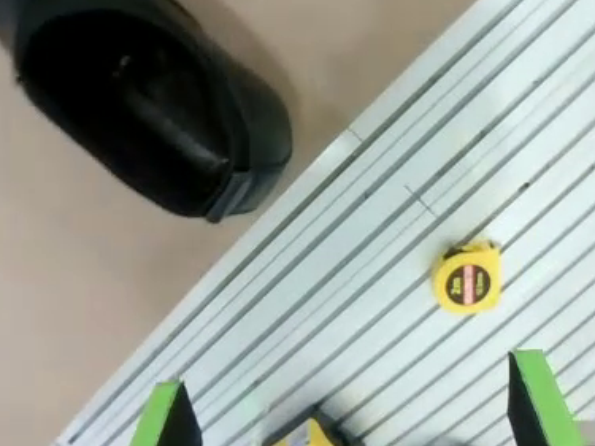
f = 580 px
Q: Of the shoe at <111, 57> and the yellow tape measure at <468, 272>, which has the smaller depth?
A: Should be the shoe.
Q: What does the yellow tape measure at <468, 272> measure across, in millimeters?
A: It's about 58 mm across.
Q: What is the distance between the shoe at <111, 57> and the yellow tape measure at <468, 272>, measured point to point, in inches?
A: ~13.5 in
